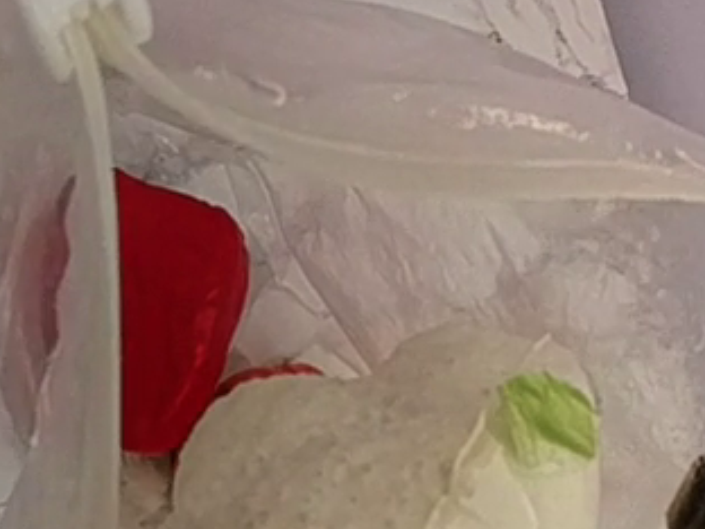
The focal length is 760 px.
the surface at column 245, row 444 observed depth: 10 centimetres
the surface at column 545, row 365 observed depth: 10 centimetres
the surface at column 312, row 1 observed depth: 38 centimetres
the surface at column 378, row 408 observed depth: 9 centimetres
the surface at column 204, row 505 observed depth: 9 centimetres
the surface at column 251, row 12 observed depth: 35 centimetres
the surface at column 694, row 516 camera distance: 10 centimetres
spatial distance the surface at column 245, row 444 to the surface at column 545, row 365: 4 centimetres
